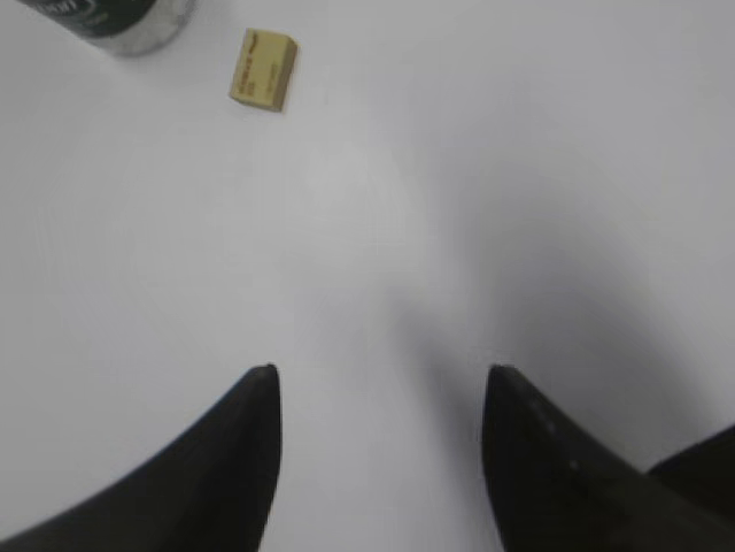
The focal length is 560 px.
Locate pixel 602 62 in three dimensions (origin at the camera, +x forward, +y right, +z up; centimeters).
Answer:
(22.3, 9.2, 7.5)

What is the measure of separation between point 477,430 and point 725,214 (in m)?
0.125

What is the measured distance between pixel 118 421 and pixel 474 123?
0.200 meters

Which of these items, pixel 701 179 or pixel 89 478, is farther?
pixel 89 478

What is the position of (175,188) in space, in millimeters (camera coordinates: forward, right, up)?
(250, -84, 29)

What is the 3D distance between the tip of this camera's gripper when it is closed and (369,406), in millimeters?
118

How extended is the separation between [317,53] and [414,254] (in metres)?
0.095

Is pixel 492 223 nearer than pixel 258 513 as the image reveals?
No

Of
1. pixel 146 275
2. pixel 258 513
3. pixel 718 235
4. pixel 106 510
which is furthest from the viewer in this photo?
pixel 146 275

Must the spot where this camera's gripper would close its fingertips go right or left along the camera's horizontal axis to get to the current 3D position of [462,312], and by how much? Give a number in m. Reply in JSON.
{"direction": "right", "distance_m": 0.037}

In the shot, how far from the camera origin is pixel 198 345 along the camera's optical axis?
9.69 inches

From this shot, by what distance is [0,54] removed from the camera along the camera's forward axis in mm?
267

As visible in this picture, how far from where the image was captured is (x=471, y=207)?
0.229 meters

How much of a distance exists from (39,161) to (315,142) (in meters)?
0.130

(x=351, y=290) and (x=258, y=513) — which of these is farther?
(x=351, y=290)

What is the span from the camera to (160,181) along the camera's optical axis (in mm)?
251

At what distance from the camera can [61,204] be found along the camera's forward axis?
259mm

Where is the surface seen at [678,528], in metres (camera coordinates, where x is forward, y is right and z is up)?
(0.065, 0.036, -0.031)

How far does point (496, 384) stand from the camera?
10.8cm

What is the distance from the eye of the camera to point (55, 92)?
261 millimetres

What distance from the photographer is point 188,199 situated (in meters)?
0.249

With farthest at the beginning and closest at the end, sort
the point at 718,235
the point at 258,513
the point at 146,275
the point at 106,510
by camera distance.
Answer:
the point at 146,275
the point at 718,235
the point at 258,513
the point at 106,510

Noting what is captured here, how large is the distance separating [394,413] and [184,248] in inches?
4.52

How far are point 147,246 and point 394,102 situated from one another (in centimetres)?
12.5

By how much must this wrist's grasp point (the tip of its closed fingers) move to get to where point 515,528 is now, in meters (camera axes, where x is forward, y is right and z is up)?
(-0.022, 0.023, -0.015)

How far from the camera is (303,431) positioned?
9.37 inches

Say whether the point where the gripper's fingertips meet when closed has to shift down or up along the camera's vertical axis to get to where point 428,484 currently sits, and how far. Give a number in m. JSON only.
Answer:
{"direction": "down", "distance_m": 0.061}
